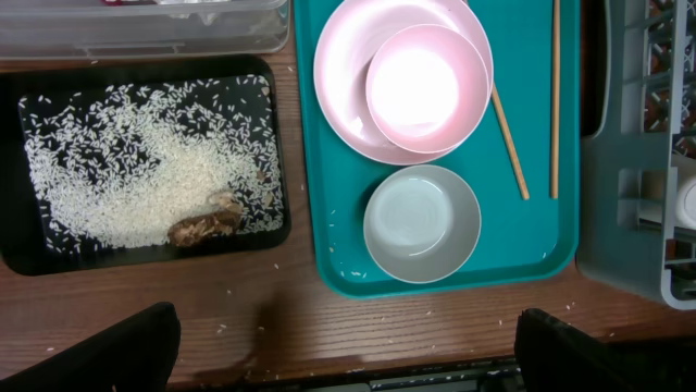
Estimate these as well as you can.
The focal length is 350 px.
[INFO] measured fingertip distance to the black tray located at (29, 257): 42.4 centimetres
